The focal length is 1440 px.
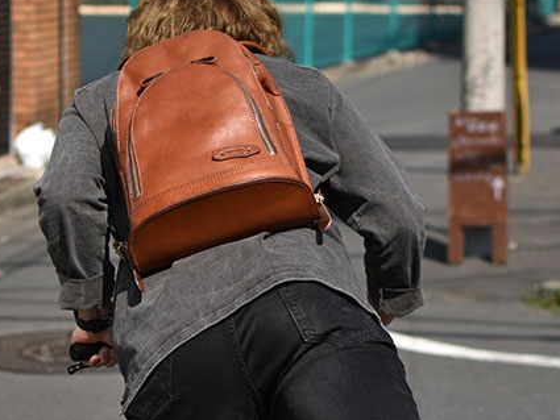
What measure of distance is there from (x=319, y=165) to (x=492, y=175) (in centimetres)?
750

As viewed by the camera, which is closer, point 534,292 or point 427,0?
point 534,292

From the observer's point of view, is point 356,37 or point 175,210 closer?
point 175,210

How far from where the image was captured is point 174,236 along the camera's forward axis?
2559mm

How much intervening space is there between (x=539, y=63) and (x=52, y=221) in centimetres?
2262

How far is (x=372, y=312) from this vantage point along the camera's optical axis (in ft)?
8.52

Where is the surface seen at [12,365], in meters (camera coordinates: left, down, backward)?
(1.36, 0.79, -7.26)

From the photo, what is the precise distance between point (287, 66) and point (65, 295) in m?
0.63

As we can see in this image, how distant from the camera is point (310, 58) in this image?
75.7ft

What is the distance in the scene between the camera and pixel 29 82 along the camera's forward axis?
571 inches

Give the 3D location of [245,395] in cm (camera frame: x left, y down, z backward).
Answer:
(6, 32, -249)

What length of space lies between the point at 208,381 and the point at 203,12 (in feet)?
2.58

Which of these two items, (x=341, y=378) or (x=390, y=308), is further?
(x=390, y=308)

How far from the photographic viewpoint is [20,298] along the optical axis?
9016mm

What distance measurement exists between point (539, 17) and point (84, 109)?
104 ft

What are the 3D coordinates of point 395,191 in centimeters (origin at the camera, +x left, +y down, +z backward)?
(-22, -4, -278)

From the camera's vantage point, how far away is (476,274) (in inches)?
389

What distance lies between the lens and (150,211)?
8.30 ft

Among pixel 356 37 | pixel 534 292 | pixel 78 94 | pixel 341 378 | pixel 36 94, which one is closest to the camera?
pixel 341 378

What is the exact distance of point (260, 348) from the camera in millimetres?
2475

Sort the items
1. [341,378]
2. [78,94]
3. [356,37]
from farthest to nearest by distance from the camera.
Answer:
[356,37] > [78,94] > [341,378]

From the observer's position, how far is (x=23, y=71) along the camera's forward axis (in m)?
14.5

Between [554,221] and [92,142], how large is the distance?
30.1 ft
